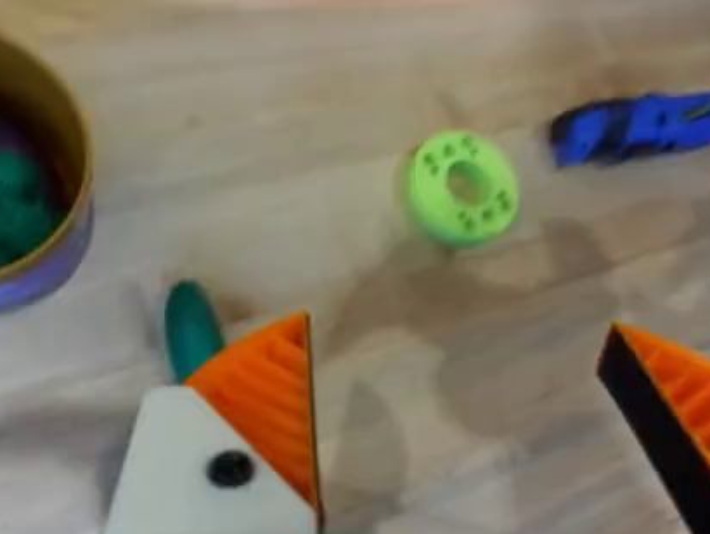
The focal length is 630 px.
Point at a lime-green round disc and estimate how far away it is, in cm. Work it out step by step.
Pixel: (458, 158)
Edge pixels: (419, 148), (503, 231)
Size in pixels = √((503 - 419)² + (231 - 148)²) = 118 px
Real size ≈ 8.8 cm
Depth = focal length × real size / size in pixels = 630 × 8.8 / 118 = 47.0 cm
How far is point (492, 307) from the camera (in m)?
0.476
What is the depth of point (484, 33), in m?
0.543
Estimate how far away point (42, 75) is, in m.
0.320
